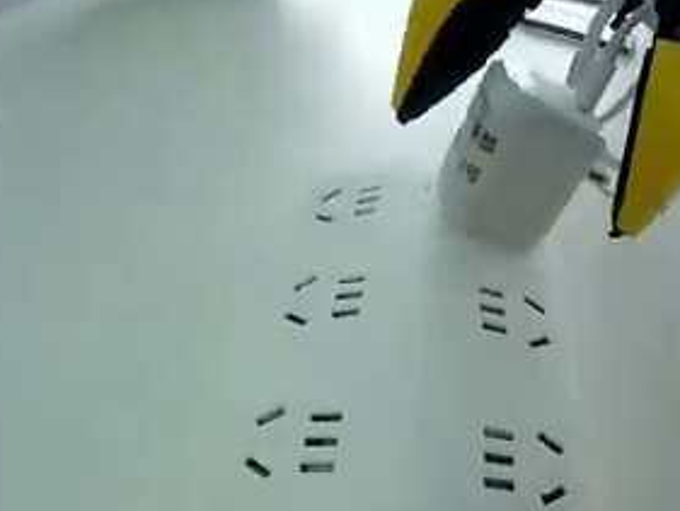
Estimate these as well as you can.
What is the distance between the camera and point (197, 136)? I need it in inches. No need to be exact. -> 11 in
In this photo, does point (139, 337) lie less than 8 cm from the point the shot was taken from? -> no
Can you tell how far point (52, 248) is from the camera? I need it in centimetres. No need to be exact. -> 22 cm
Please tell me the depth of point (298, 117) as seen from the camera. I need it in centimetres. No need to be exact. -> 30 cm
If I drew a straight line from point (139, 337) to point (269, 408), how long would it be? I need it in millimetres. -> 75 mm
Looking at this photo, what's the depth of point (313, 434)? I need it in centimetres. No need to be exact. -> 12 cm
